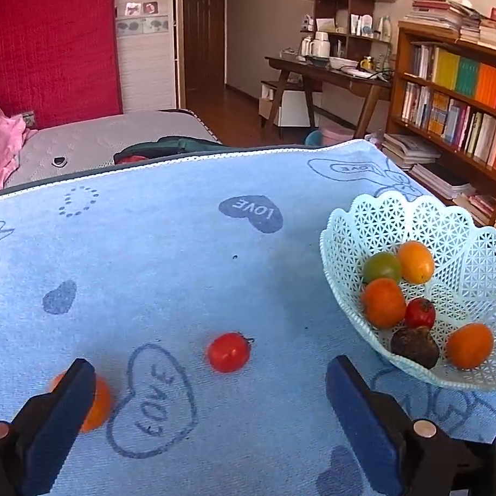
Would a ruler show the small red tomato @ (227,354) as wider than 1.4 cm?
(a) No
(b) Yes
b
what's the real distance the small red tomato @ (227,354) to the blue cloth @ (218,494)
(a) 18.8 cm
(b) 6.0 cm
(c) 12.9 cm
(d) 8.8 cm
d
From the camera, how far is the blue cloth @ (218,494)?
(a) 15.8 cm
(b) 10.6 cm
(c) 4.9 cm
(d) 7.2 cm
a
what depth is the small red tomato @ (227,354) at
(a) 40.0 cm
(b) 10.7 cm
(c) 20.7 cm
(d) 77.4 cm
c
